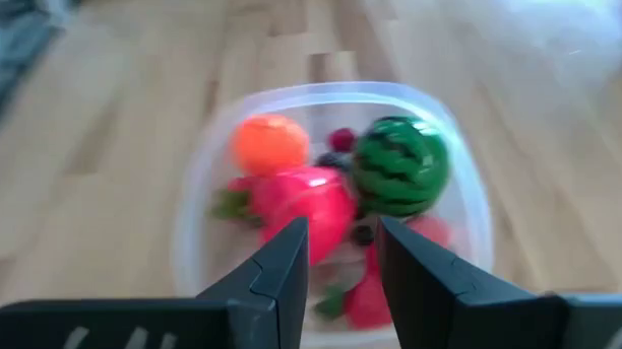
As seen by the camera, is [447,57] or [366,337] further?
[447,57]

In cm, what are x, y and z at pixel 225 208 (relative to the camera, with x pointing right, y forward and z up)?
(-5.1, 19.9, -2.0)

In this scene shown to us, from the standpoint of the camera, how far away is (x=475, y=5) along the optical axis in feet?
1.18

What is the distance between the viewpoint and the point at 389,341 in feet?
0.61

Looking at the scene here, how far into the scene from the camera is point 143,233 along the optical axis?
23.4 centimetres

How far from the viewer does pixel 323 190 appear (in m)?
0.18

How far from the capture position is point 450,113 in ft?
0.90

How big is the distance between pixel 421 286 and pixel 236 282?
3.9cm

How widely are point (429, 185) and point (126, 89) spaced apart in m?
0.30

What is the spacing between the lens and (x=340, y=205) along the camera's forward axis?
18.5 cm

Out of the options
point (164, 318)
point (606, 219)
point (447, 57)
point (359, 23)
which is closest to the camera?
point (164, 318)

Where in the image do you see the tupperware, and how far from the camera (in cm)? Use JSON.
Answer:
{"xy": [203, 188], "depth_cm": 24.9}

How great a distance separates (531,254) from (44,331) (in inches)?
9.45

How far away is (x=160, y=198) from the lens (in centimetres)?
25.0

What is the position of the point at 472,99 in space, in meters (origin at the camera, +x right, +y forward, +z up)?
(0.137, 0.279, 0.063)

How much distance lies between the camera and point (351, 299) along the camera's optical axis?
17.7cm

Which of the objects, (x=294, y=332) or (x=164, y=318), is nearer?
(x=164, y=318)

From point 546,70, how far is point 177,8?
41.5cm
